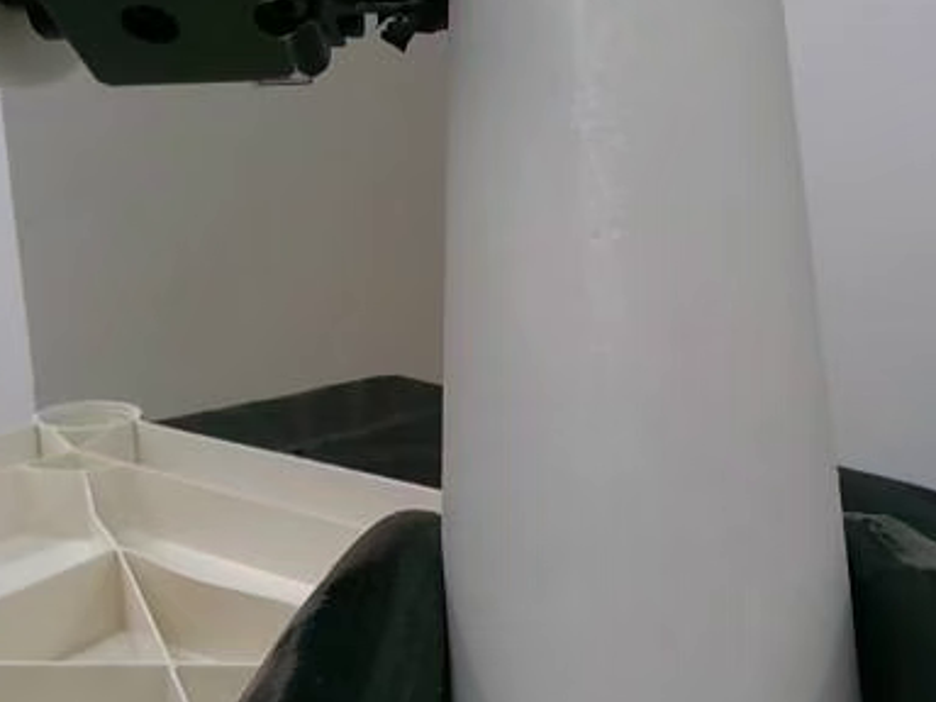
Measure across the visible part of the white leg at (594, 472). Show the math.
True size ≈ 3.2 cm
Endpoints: (447, 472), (832, 472)
Size in pixels = 832 − 447 = 385 px
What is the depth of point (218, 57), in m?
0.107
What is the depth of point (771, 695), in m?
0.071
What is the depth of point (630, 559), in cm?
7.2
